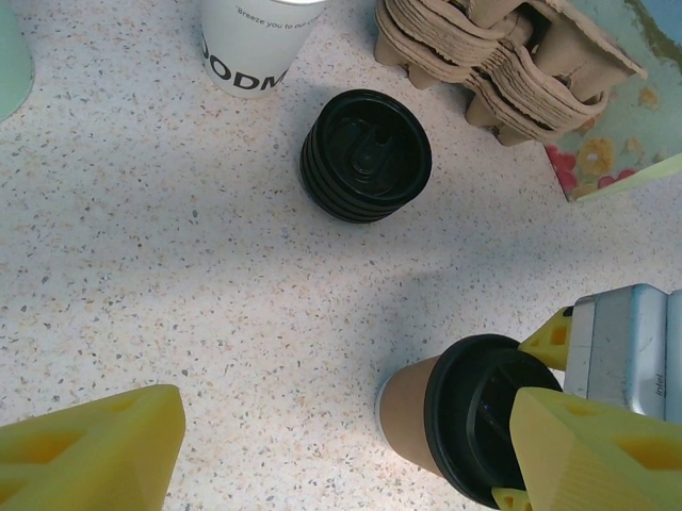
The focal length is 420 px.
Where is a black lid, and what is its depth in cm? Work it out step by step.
Pixel: (480, 373)
Edge pixels: (457, 487), (511, 340)
Size in pixels = sqrt((511 - 457)^2 + (487 - 340)^2) = 157 px
Actual size ≈ 8.3 cm
Depth = focal length * actual size / size in pixels = 420 * 8.3 / 157 = 22.2 cm
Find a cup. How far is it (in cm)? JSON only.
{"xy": [252, 37], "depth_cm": 25.9}
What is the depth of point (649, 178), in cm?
41.1
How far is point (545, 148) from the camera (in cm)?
45.7
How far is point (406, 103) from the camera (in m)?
0.393
